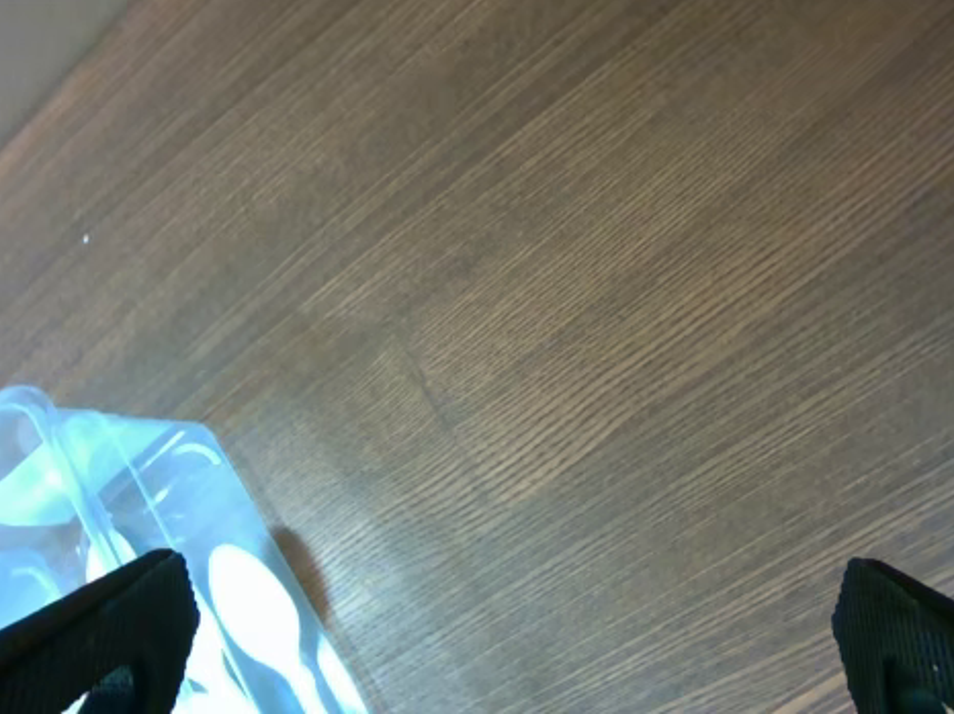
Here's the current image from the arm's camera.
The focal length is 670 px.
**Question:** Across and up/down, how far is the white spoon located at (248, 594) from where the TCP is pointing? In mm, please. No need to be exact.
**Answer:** left: 125 and down: 165

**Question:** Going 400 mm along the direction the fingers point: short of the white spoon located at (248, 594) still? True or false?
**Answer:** false

